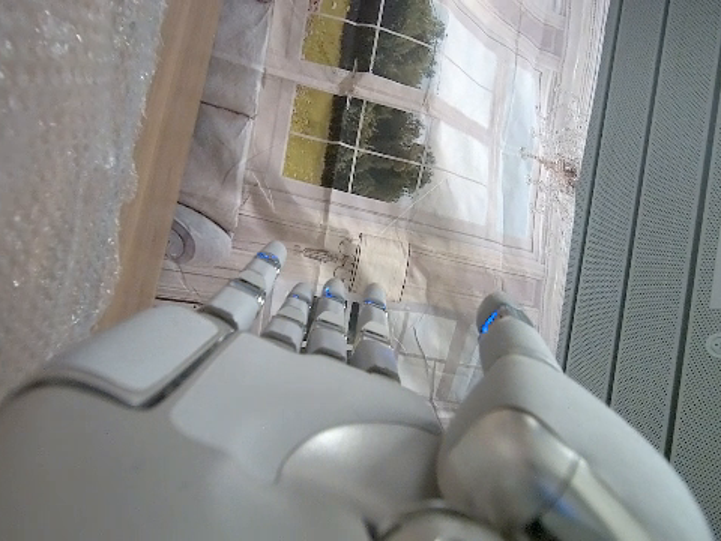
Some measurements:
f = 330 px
What's the distance to the spot at pixel (x=68, y=332) from the camera position? (Unit: cm) 23.8
The spot at pixel (x=691, y=221): how much farther than the spot at pixel (x=74, y=266)? (Unit: cm) 98.5
How much distance separates the camera from the spot at pixel (x=691, y=355)? (Unit: cm) 112.7
So how far away from us is the spot at pixel (x=493, y=77) in this picture? (Unit: cm) 72.5
Estimate depth: the spot at pixel (x=331, y=169). (Unit: cm) 60.7
What distance is there between the spot at pixel (x=691, y=355) and the spot at pixel (x=317, y=48)? (Unit: cm) 140.2
how far away is the spot at pixel (x=317, y=48) from the camera in this shot
(Unit: cm) 59.3
